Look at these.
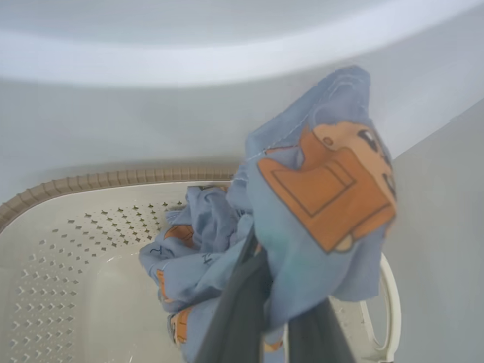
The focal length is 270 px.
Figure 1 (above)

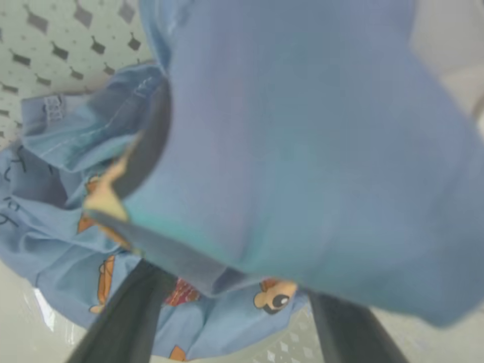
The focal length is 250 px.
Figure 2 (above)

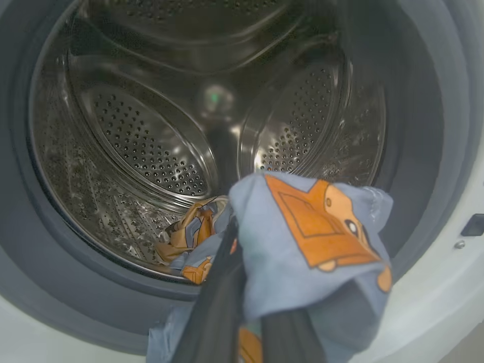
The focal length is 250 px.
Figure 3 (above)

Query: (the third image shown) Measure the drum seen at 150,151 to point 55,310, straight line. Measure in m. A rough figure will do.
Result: roughly 0.39 meters
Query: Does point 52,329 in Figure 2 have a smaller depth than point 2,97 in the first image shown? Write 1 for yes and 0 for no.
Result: 0
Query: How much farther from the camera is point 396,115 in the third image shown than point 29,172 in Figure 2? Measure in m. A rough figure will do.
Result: 0.07 meters
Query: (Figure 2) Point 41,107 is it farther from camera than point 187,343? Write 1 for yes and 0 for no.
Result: 0
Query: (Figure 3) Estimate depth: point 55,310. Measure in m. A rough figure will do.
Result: roughly 0.18 meters
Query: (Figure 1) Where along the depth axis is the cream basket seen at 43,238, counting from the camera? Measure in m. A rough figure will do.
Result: roughly 0.23 meters
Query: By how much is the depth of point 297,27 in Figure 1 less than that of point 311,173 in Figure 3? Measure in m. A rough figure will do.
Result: 0.40 meters
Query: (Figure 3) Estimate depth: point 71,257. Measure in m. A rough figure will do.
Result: roughly 0.22 meters
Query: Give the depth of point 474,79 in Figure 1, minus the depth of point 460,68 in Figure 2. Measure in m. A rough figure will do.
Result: -0.08 meters
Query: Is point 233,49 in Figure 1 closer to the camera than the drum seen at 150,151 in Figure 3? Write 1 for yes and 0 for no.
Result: 1
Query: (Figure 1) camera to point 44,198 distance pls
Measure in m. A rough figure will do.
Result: roughly 0.21 meters
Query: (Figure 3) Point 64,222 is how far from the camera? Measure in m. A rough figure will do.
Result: roughly 0.23 meters
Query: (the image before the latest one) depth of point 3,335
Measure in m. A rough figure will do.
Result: roughly 0.16 meters
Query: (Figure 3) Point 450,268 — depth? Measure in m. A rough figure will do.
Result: roughly 0.22 meters
